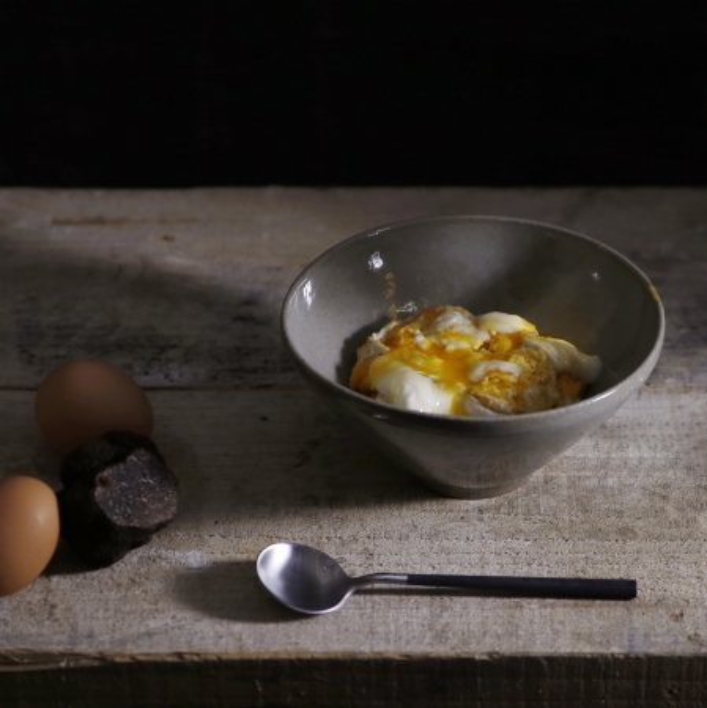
Could you tell me how far apart the food in bowl at pixel (470, 365) and the grey glazed bowl at pixel (481, 285) really are (cm)? Roughly is fine. Digits only. 10
need width of the dark lumpy truffle at pixel (115, 496)
(Unit: cm) Roughly is fine. Digits only. 5
Edge to edge, how wide is the brown egg at pixel (88, 403) (cm)? Roughly is fine. Digits only. 4
Is the breadth of the grey glazed bowl at pixel (481, 285) smaller than 46 cm? Write 1 for yes and 0 for no. 1
How much distance lies between the metal spoon at pixel (336, 587) and the bowl rim at pixel (470, 419), point to point (cm)? Roughly is fine. Digits only. 10
The food in bowl at pixel (470, 365), length end to end (cm)? Roughly is fine. Digits only. 12
